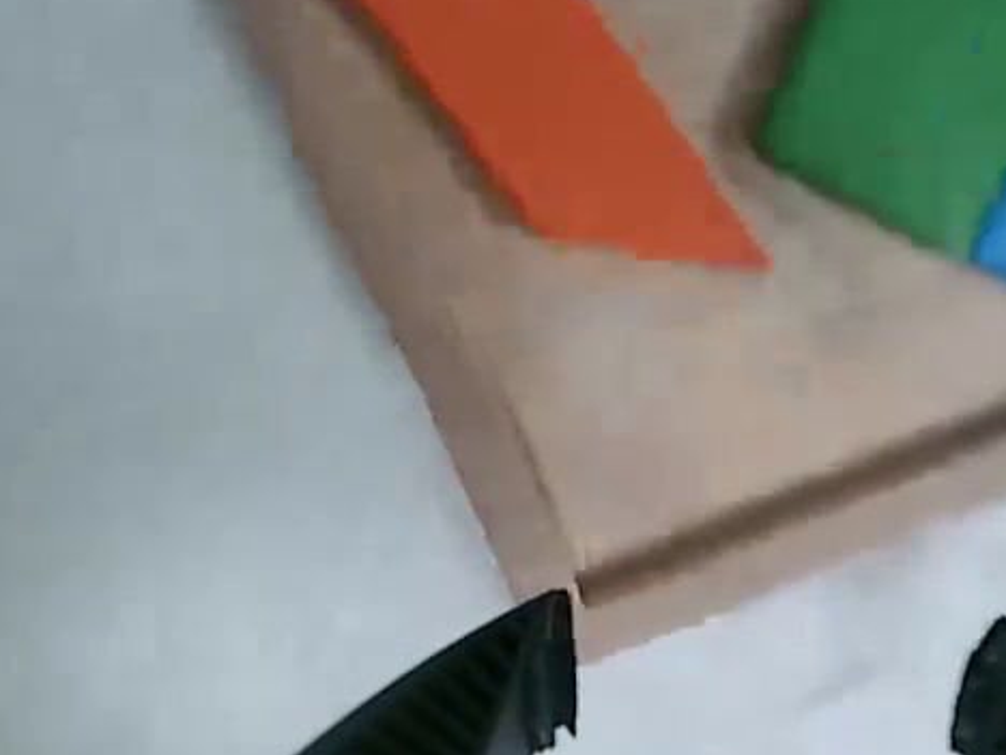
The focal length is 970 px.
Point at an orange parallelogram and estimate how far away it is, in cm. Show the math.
Location: (504, 41)
Endpoints: (477, 158), (618, 45)
Size in the image = sqrt((618 - 477)^2 + (158 - 45)^2) = 181 px
Physical size: about 2.6 cm
Distance from the camera = focal length * physical size / size in the image = 970 * 2.6 / 181 = 13.9 cm
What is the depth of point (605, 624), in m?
0.166
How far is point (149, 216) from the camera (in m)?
0.139
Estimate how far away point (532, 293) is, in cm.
14.7
